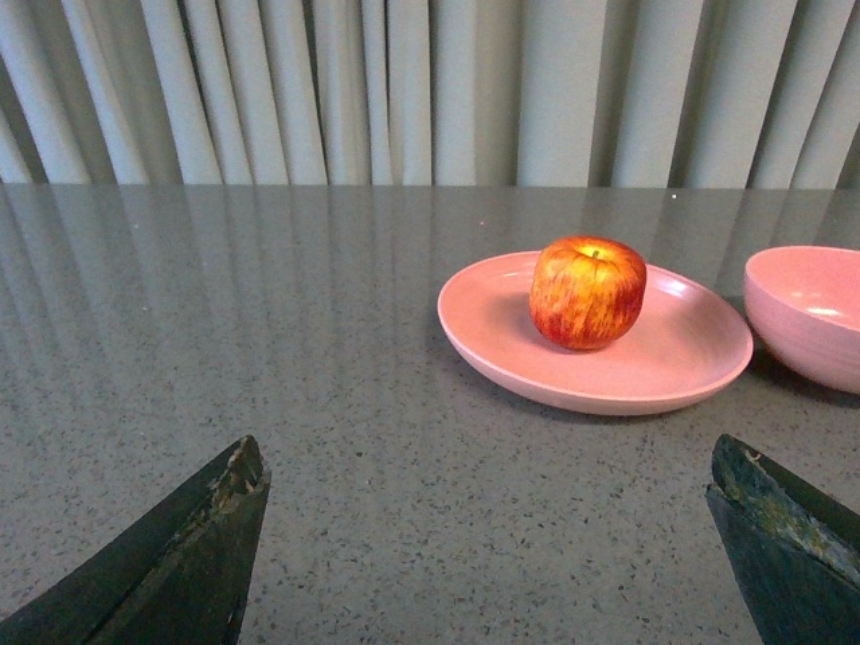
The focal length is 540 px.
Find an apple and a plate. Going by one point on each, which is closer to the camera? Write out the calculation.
Apple: at (586, 294), depth ~ 30.9 cm
Plate: at (688, 346), depth ~ 34.6 cm
Comparison: 30.9 < 34.6
Closer to the camera: apple
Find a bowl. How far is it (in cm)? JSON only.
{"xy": [801, 289], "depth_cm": 37.5}
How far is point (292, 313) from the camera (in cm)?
39.9
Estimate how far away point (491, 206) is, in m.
0.646
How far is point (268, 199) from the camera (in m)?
0.666
